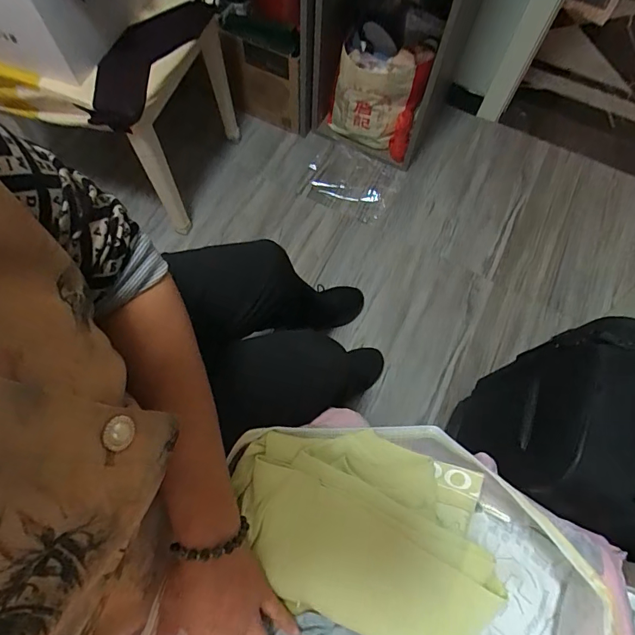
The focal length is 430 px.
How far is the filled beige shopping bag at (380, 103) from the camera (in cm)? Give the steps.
Edge pixels: (426, 46), (393, 160)
True size ~ 34.7 cm
Size in pixels = sqrt((426 - 393)**2 + (160 - 46)**2) = 119 px
Depth = focal length * true size / size in pixels = 430 * 34.7 / 119 = 125.4 cm
